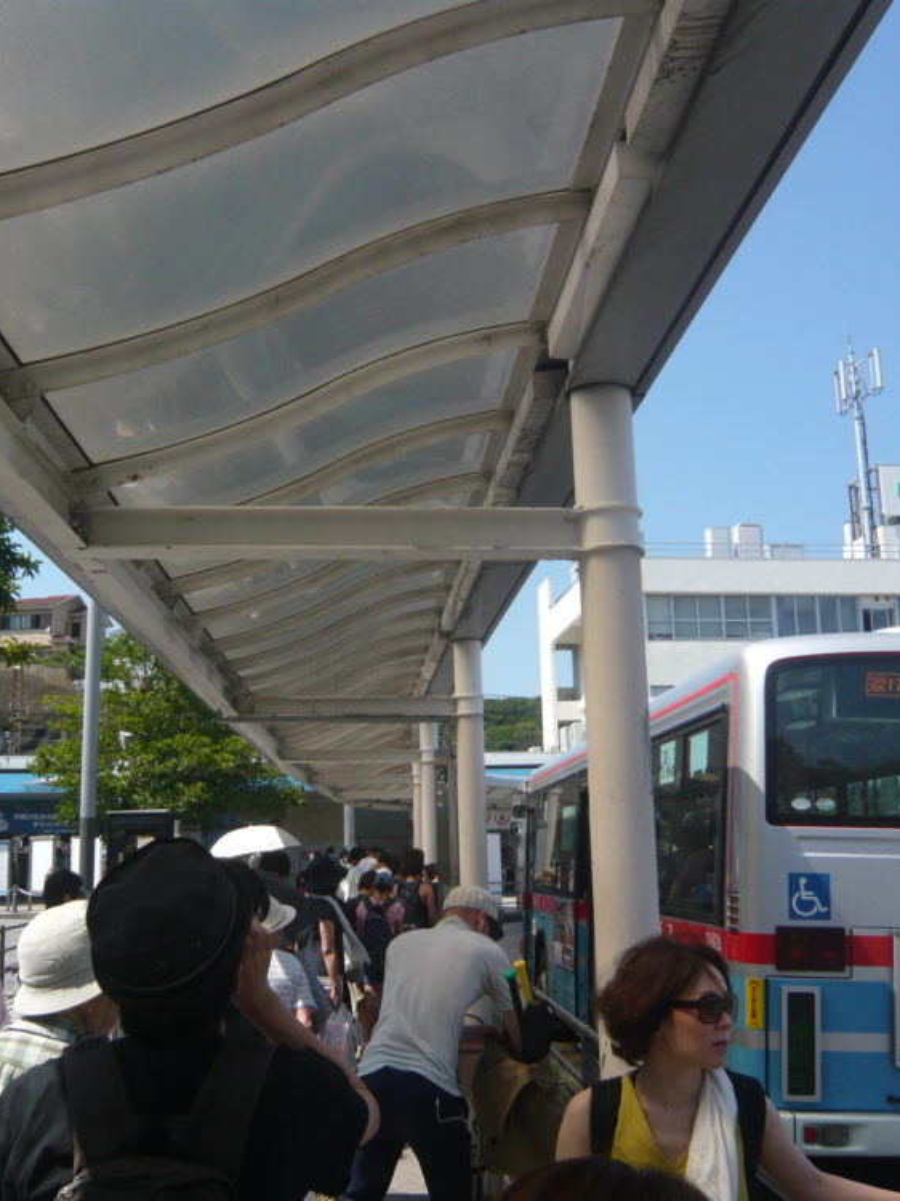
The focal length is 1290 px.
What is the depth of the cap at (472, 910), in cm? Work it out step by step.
Opposite edges: (443, 902), (502, 930)
Actual span ≈ 22.3 cm
Span in the image = √((502 - 443)² + (930 - 902)²) = 65 px
Distance from the camera = focal length · actual span / span in the image = 1290 · 22.3 / 65 = 442.6 cm
